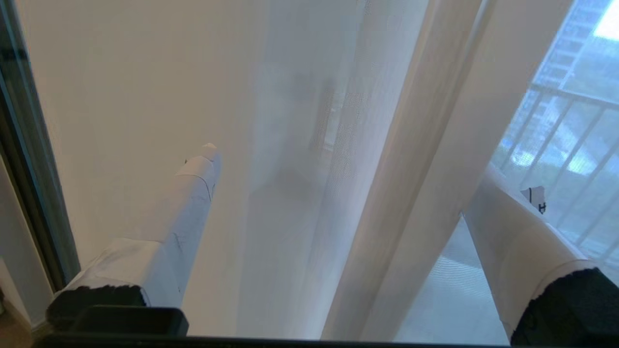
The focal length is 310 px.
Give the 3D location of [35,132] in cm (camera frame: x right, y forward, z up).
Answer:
(-70.4, 79.2, 11.9)

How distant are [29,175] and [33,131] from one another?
127 mm

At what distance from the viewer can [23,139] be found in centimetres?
78.9

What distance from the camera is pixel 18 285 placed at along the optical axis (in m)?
1.031

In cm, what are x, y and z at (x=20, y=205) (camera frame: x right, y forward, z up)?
(-82.8, 88.4, -7.5)

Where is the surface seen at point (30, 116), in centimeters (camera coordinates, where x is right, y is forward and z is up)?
(-69.7, 76.9, 15.5)

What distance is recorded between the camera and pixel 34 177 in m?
0.836

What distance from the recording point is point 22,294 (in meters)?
1.056

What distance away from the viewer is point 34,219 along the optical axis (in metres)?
0.897

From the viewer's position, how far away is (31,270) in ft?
3.426

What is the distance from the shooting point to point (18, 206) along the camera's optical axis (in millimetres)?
932

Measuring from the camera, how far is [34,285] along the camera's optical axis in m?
1.072

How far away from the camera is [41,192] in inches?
33.81
